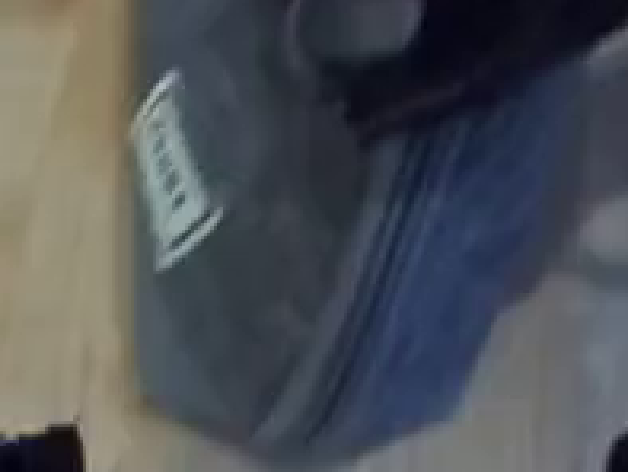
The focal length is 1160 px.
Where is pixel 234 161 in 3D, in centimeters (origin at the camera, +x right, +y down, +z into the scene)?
(-1.7, -1.5, 24.2)

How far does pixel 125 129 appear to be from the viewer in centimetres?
31.2

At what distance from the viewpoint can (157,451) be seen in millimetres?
270

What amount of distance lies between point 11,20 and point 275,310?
14.2cm

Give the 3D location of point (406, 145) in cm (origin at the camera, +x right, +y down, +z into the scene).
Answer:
(1.5, -1.5, 21.1)

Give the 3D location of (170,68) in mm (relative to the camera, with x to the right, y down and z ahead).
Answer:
(-32, -37, 260)

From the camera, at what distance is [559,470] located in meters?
0.28

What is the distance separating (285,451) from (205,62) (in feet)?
0.28

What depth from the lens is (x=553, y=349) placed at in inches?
11.49

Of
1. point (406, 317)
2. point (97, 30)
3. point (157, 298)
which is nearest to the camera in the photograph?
point (406, 317)

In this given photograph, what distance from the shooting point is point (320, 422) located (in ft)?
0.77

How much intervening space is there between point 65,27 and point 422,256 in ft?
0.50

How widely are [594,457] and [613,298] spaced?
0.136 ft

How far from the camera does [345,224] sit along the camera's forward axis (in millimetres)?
217

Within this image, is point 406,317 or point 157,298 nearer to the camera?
point 406,317

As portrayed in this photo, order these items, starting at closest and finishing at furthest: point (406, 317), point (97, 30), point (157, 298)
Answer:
point (406, 317)
point (157, 298)
point (97, 30)

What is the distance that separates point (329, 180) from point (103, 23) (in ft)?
0.43

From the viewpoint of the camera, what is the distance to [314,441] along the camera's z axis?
242 millimetres

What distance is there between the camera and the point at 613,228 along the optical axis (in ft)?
1.01

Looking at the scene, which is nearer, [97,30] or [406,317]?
[406,317]

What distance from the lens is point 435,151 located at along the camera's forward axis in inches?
8.41

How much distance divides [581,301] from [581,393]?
0.95 inches
